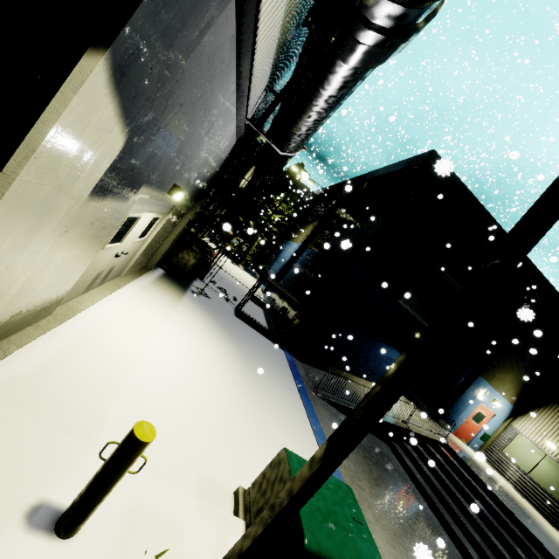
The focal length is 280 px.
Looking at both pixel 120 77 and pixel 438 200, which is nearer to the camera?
pixel 120 77

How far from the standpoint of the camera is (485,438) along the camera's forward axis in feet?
53.7

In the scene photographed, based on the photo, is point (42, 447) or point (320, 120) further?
point (320, 120)

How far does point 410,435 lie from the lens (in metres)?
11.6

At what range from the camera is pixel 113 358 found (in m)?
4.90

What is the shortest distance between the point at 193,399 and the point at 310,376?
728 cm

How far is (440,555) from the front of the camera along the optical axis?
689 centimetres

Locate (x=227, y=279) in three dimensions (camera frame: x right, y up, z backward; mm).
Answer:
(-3274, 28, -17609)

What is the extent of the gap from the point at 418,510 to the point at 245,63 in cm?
1162

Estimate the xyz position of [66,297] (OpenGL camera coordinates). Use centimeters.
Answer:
(-383, -32, -504)

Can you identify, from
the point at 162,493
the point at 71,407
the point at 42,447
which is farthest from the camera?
the point at 71,407

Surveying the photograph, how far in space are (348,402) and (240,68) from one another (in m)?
11.2

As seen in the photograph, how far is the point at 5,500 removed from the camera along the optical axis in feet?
7.77

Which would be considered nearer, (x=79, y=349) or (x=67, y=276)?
(x=67, y=276)

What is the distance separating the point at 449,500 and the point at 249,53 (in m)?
13.1

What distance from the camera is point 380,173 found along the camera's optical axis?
15492 mm

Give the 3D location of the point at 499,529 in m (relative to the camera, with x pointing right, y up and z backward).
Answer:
(6.66, -7.59, -8.48)

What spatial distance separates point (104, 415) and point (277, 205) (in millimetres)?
24428

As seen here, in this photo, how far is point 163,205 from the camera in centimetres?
654

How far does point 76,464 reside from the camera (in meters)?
2.96

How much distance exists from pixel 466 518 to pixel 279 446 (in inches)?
300

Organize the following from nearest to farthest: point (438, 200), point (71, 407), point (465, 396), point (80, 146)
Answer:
point (80, 146), point (71, 407), point (438, 200), point (465, 396)

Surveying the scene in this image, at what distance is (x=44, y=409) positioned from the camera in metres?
3.37
